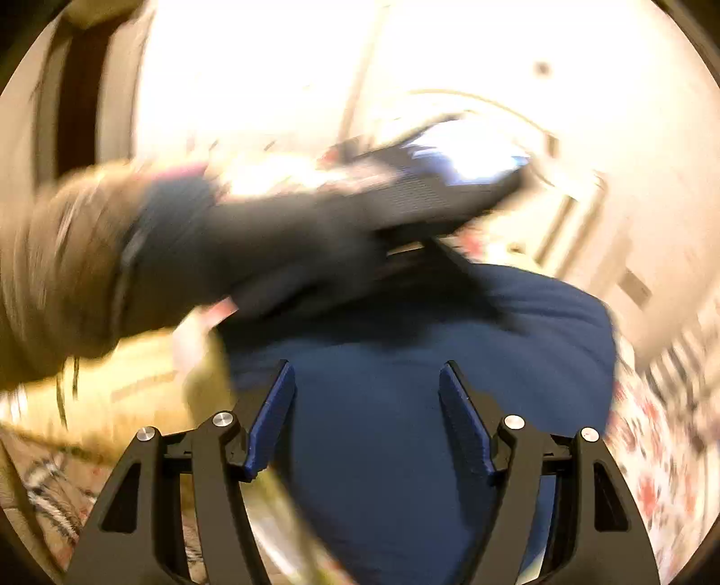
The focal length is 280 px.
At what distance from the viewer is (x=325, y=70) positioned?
163.4 cm

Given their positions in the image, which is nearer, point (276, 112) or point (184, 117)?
point (184, 117)

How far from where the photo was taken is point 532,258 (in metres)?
1.115

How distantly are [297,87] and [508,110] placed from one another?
154.1 cm

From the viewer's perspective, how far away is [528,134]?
3.137 ft

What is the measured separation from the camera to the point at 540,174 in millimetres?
980

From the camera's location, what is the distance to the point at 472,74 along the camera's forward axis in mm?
1114

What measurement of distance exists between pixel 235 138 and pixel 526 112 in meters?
1.928

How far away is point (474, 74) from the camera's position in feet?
3.608

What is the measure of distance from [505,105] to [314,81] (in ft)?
4.832

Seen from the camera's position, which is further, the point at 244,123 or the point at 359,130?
the point at 359,130

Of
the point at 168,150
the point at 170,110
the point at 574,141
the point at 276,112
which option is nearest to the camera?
the point at 574,141

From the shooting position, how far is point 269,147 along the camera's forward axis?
1.876m

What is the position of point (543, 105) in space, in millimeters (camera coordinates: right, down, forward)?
(875, -923, 875)

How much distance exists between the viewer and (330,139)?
6.890 ft

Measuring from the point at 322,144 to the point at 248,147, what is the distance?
25.34 inches

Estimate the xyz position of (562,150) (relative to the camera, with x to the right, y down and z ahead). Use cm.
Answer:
(91.5, -67.3, 88.7)
